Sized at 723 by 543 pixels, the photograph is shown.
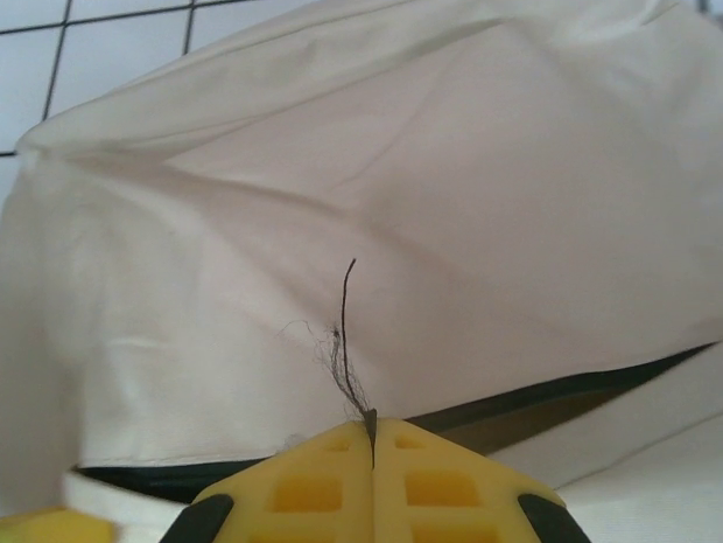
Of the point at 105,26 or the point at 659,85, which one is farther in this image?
the point at 105,26

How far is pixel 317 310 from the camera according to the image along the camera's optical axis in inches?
8.06

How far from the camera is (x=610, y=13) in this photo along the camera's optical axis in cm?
24.4

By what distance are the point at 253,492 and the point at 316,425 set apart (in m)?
0.13

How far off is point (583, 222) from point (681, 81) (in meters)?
0.09

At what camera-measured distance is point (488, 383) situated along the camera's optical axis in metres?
0.19

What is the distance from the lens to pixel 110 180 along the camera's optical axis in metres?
0.24

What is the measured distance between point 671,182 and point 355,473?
21.1cm

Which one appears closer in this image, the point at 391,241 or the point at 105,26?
the point at 391,241

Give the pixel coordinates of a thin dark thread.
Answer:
(343, 331)

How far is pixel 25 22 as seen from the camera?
1.104 ft

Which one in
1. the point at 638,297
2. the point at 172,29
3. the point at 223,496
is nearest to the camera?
the point at 223,496

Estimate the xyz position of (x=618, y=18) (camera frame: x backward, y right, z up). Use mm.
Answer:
(-242, 136, 134)

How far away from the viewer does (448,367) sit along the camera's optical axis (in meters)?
0.19

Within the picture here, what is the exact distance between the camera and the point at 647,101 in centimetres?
22.3

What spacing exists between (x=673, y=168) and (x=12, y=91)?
0.41 metres

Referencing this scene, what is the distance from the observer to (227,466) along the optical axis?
0.19m

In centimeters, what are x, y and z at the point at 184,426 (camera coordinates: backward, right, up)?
(-19.7, -7.6, -6.7)
